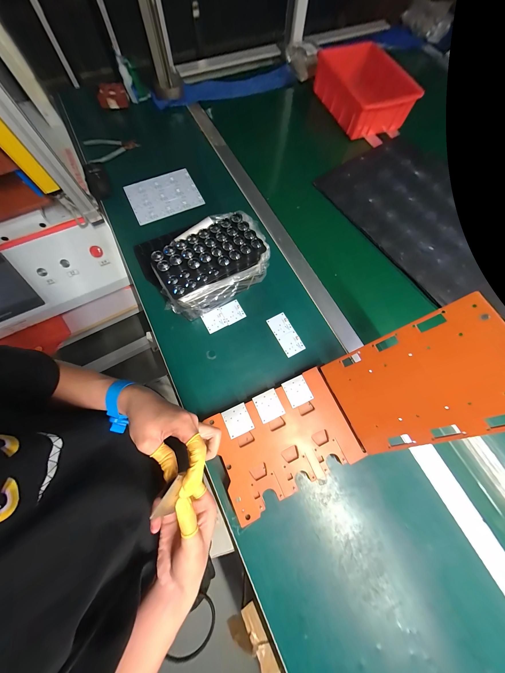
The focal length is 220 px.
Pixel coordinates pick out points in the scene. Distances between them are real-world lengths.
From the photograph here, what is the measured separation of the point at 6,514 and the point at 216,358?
0.320 meters

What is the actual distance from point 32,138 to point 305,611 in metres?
0.920

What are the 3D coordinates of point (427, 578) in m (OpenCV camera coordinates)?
(0.278, 0.386, 0.344)

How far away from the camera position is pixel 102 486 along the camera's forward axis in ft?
0.782

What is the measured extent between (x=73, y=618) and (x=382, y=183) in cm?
90.8

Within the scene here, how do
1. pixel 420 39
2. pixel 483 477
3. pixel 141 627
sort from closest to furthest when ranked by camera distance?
pixel 141 627 < pixel 483 477 < pixel 420 39

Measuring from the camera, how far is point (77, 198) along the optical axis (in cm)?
49.2

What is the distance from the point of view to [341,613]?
332mm

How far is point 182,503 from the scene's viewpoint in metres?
0.250

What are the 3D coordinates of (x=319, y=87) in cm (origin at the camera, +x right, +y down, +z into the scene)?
(20.5, -76.1, 65.9)

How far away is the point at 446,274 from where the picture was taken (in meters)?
0.508

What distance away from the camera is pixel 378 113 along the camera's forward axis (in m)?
0.585

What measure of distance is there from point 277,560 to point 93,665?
10.20 inches

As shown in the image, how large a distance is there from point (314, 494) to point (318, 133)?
104.9 centimetres

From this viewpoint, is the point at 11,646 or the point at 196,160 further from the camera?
the point at 196,160

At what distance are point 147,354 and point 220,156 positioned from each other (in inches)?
34.43

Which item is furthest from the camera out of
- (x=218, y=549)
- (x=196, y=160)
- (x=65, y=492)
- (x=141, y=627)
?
(x=196, y=160)

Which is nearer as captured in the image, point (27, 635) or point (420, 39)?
point (27, 635)

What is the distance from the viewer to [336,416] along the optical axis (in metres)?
0.386

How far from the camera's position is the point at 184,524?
24.5 cm

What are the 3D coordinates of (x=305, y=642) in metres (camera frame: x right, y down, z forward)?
(0.078, 0.450, 0.318)

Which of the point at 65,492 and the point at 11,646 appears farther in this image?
the point at 65,492

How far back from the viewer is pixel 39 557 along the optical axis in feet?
0.551
